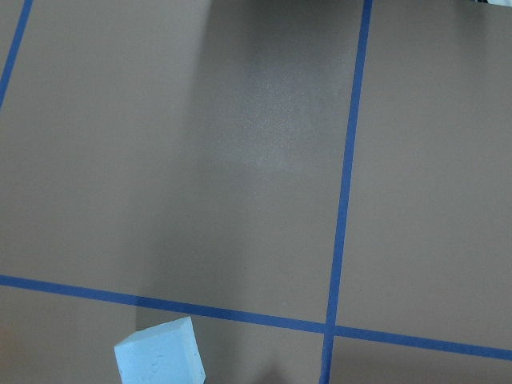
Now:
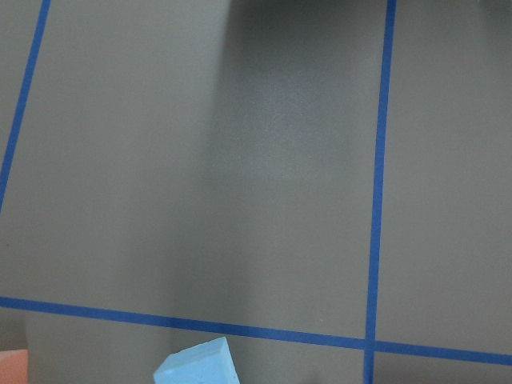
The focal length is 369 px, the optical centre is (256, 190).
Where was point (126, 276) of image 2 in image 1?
[97, 254]
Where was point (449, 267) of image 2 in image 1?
[410, 258]
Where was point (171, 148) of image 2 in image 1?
[147, 132]
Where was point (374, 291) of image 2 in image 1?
[337, 278]
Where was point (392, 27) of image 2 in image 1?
[368, 25]
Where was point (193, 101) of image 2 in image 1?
[171, 87]
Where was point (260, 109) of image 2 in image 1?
[236, 98]
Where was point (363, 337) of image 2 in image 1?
[324, 321]
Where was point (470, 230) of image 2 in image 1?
[432, 222]
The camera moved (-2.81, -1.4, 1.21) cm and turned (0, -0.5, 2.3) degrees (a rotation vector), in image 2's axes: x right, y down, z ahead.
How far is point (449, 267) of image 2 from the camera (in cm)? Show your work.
In image 1: (410, 258)
Lens distortion: small
Corrected for the turn = (410, 258) rotated by (0, 0.5, -2.3) degrees = (416, 252)
Disparity in x = 416 − 449 = -33 px
Pixels from centre = 416 − 256 = 160 px
Depth = (focal length × move right − pixels from centre × move ahead) ÷ disparity = (369 × (-2.81) − 160 × 1.21) ÷ (-33) = (-1036.89 − 193.6) ÷ (-33) = -1230.49 ÷ (-33) = 37.3 cm
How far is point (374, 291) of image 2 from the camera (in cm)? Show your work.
In image 1: (337, 278)
Lens distortion: small
Corrected for the turn = (337, 278) rotated by (0, 0.5, -2.3) degrees = (344, 275)
Disparity in x = 344 − 374 = -30 px
Pixels from centre = 344 − 256 = 88 px
Depth = (focal length × move right − pixels from centre × move ahead) ÷ disparity = (369 × (-2.81) − 88 × 1.21) ÷ (-30) = (-1036.89 − 106.48) ÷ (-30) = -1143.37 ÷ (-30) = 38.1 cm
